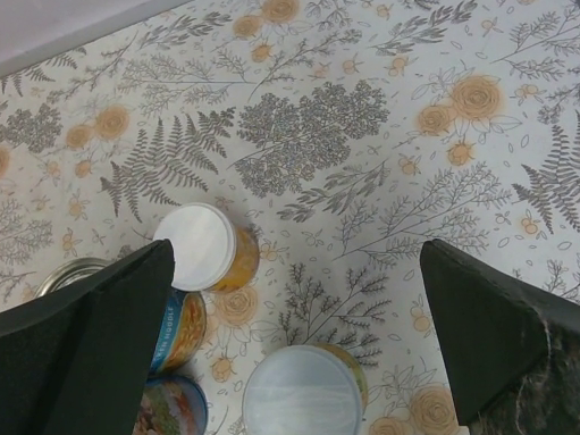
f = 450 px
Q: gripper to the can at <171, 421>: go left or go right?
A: left
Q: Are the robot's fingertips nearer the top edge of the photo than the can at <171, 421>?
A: yes
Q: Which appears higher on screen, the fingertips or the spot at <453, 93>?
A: the spot at <453, 93>
